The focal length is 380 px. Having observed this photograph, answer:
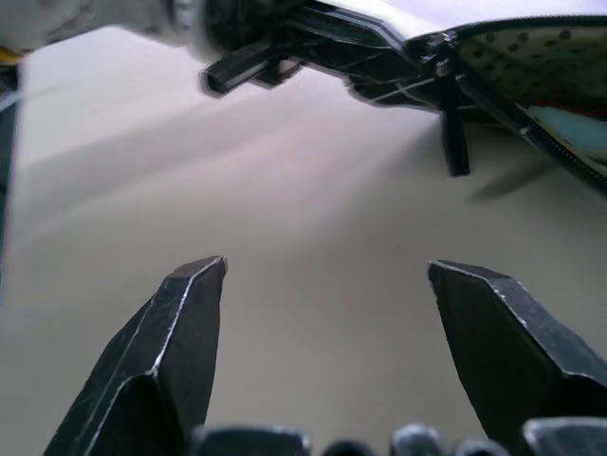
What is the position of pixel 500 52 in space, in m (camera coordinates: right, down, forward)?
(0.085, -0.073, 0.156)

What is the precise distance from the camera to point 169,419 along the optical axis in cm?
6.1

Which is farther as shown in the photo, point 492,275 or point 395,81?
point 395,81

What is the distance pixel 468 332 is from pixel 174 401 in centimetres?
6.1

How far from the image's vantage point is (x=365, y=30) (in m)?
0.166

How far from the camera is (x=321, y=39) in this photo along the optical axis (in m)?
0.179

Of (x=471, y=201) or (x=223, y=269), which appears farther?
(x=471, y=201)

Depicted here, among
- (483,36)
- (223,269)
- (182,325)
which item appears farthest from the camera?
(483,36)

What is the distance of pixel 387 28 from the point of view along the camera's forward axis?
16.4 cm

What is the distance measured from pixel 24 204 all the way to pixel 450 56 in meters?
0.289

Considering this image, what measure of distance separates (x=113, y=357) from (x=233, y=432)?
0.93 inches

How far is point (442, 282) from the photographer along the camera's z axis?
9.5cm

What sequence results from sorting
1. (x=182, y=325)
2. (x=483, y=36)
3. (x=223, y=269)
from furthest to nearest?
(x=483, y=36), (x=223, y=269), (x=182, y=325)

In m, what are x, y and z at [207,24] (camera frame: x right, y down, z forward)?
(-0.047, -0.105, 0.192)

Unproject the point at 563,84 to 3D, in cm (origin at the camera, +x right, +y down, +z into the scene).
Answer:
(11.9, -6.4, 16.6)

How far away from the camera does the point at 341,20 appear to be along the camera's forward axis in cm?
16.9

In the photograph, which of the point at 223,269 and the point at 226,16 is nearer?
the point at 223,269

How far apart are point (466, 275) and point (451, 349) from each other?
0.019 m

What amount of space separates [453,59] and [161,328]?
0.504ft

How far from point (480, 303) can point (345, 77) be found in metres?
0.148

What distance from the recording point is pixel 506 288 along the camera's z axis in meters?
0.073

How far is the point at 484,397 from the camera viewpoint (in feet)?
0.247

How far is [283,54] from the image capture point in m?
0.190
